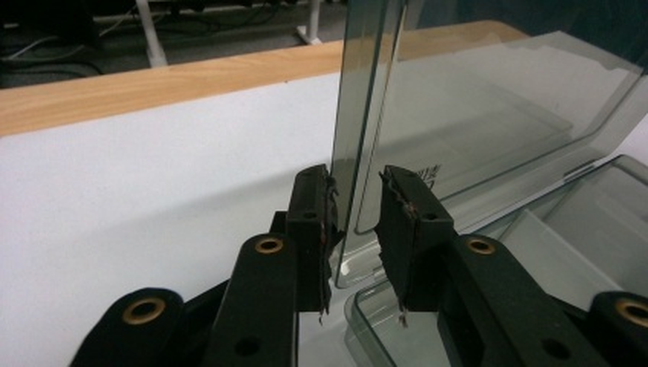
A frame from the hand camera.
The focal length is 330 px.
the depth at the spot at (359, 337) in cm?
11.7 centimeters
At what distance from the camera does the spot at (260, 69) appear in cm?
33.6 centimeters
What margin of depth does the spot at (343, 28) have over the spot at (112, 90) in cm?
158.1 centimeters
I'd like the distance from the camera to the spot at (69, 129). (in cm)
21.9 centimeters
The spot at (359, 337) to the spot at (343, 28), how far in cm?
198.4 centimeters
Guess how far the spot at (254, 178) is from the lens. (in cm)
20.7 centimeters
